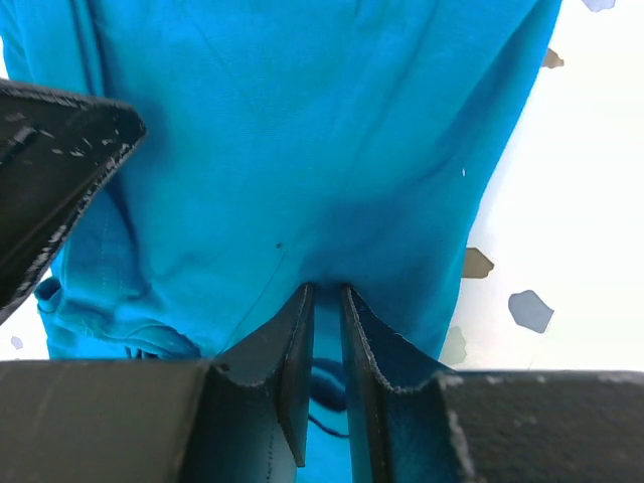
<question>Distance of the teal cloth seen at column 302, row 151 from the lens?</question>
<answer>Estimated at 134 mm.</answer>
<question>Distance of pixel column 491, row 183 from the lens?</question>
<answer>Estimated at 119 mm.</answer>
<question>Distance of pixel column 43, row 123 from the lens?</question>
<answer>Estimated at 101 mm.</answer>
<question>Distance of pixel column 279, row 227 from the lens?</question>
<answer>Estimated at 146 mm.</answer>
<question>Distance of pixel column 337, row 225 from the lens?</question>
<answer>Estimated at 137 mm.</answer>
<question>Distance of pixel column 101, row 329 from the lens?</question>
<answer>Estimated at 187 mm.</answer>
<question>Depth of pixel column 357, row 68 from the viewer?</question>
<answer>Somewhere near 118 mm.</answer>
